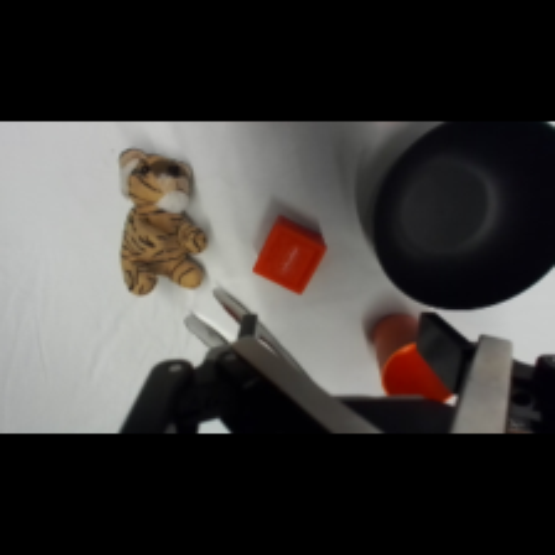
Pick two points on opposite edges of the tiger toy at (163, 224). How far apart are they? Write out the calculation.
True size ≈ 12.5 cm
Endpoints: (162, 156), (165, 275)
Size in the image = √((165 - 162)² + (275 - 156)²) = 119 px
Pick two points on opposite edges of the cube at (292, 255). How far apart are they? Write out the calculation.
True size ≈ 5.5 cm
Endpoints: (266, 242), (315, 266)
Size in the image = √((315 - 266)² + (266 - 242)²) = 55 px
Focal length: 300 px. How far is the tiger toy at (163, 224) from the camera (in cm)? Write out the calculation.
Depth = focal length · true size / size in the image = 300 · 12.5 / 119 = 31.5 cm
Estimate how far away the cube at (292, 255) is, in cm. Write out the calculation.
Depth = focal length · true size / size in the image = 300 · 5.5 / 55 = 30.0 cm
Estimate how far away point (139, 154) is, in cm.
28.3
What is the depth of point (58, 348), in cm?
40.8
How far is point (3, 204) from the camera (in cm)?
34.6
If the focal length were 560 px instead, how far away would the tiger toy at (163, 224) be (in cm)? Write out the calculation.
Depth = focal length · true size / size in the image = 560 · 12.5 / 119 = 58.8 cm
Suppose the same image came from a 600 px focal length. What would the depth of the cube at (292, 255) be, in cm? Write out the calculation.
Depth = focal length · true size / size in the image = 600 · 5.5 / 55 = 60.0 cm
